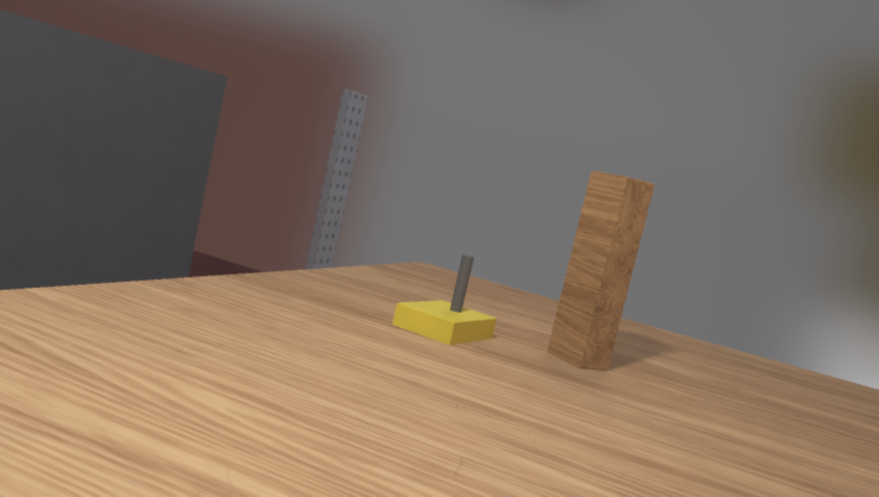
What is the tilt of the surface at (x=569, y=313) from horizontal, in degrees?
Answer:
90
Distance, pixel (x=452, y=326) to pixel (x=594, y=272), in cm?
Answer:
11
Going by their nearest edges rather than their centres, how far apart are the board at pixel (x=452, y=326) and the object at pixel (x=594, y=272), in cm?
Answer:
4
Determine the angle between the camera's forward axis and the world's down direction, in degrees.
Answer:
84
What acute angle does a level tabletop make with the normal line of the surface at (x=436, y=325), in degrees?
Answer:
0
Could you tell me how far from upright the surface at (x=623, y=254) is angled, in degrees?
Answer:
0
